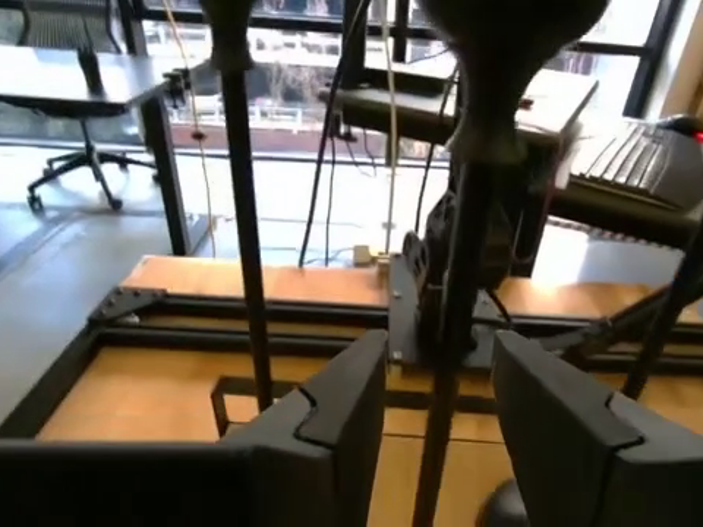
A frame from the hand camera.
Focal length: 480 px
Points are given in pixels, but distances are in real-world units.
straight-line distance the spot at x=538, y=426 to the spot at x=394, y=394 ... 15.9 inches
estimated depth of the spot at x=538, y=426 ... 3.0 inches
range offset the spot at x=312, y=31 behind the spot at x=478, y=489 ... 107.0 inches
the spot at x=403, y=456 camera distance ... 15.9 inches
estimated 3D distance, the spot at x=541, y=429 to the spot at x=312, y=31 ... 133.7 inches
